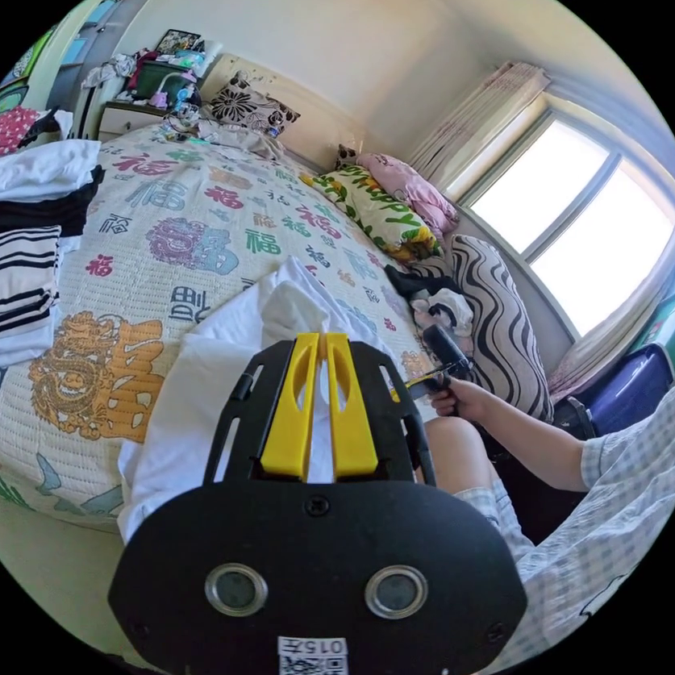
> depth of pixel (141, 244)
Estimated at 12.0 in.
> How far does pixel (427, 207) sit from the patterned bedspread located at (135, 256)?
Around 61.5 in, point to point.
> Compute the norm of the vector from pixel (224, 135) to pixel (320, 212).
roughly 33.7 in
> depth of pixel (327, 149)
The depth is 65.7 in.
> Which of pixel (495, 236) and the patterned bedspread located at (135, 256) is at the greater distance from the camera?
Probably pixel (495, 236).
